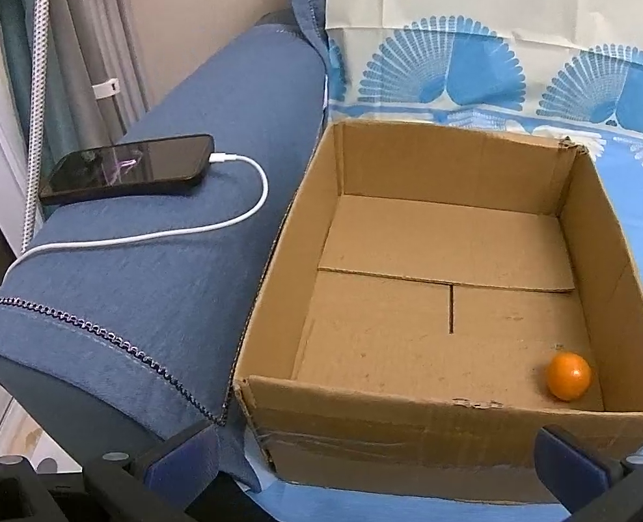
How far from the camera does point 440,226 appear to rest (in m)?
0.524

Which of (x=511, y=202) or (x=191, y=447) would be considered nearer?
(x=191, y=447)

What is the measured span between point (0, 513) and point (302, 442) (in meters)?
0.255

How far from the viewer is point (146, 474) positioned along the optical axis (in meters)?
0.093

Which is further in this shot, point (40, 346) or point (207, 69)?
point (207, 69)

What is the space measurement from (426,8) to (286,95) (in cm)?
28.8

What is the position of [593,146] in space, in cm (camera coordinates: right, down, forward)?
(42.4, -19.3, 66.9)

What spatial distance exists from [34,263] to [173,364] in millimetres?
140

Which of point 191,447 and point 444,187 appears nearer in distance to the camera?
point 191,447

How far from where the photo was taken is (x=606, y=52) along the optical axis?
0.636 meters

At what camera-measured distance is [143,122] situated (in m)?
0.502

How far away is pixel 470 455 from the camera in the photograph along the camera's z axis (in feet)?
0.924

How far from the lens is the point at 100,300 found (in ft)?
1.000

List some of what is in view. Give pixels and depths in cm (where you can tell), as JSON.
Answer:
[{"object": "cardboard box", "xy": [452, 416], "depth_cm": 25.9}, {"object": "white cable", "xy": [265, 187]}, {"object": "black phone", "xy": [128, 168], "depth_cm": 39.6}, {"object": "blue sofa armrest", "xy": [177, 280], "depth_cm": 34.3}]

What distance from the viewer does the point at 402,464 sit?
30.4 centimetres

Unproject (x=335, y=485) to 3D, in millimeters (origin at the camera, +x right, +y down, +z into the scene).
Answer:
(8, 172, 345)

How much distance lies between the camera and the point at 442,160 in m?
0.518

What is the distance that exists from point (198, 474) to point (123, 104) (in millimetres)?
1017
